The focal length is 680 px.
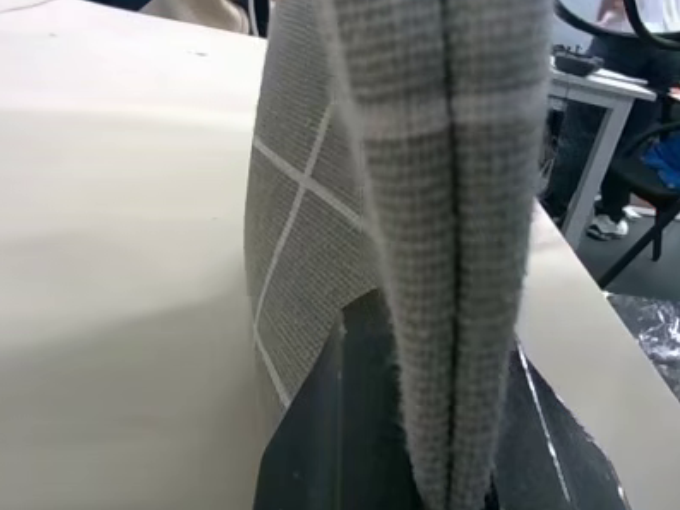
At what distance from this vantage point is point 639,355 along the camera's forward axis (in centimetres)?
26.7

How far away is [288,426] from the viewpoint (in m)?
0.07

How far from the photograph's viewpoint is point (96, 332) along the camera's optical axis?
19.5cm

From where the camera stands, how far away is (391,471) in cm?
6.0

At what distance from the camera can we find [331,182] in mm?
108

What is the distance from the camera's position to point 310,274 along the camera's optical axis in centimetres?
11.2

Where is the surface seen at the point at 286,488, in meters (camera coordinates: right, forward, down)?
(-0.005, 0.060, 0.021)

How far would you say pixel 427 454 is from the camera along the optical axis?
60 mm

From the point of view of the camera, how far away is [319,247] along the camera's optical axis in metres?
0.11

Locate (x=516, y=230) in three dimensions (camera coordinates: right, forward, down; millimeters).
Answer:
(16, 59, -2)

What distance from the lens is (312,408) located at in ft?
0.22
